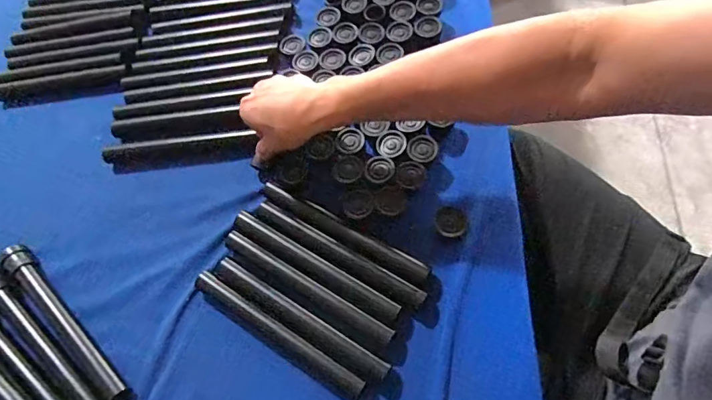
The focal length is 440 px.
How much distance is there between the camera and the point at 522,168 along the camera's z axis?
1.979 feet

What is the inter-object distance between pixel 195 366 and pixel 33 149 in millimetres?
406

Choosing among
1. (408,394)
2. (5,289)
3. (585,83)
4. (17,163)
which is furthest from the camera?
(17,163)

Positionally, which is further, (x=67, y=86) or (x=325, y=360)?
(x=67, y=86)

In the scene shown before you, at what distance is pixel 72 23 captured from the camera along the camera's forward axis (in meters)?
0.680

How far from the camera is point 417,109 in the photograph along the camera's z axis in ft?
1.333

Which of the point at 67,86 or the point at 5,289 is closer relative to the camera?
the point at 5,289

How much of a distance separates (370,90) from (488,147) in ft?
0.702

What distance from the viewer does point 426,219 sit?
477 millimetres

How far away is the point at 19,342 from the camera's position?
1.594ft

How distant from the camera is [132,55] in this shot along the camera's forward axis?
639 millimetres

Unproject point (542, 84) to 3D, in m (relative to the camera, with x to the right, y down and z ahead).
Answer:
(0.150, -0.093, 0.353)

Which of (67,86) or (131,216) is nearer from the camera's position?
(131,216)

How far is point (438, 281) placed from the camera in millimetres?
463

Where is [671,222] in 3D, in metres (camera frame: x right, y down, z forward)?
(0.835, 0.060, 1.163)

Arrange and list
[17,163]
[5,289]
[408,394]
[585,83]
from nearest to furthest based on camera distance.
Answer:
[585,83] < [408,394] < [5,289] < [17,163]

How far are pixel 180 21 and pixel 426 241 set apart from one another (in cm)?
49.8

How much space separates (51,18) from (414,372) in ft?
2.487

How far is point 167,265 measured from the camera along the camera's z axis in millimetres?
520

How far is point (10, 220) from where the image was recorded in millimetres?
576

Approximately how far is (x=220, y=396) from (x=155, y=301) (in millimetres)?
137

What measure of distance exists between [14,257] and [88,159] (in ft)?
0.493

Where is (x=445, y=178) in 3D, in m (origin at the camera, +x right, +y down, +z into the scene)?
(0.103, -0.025, 0.505)
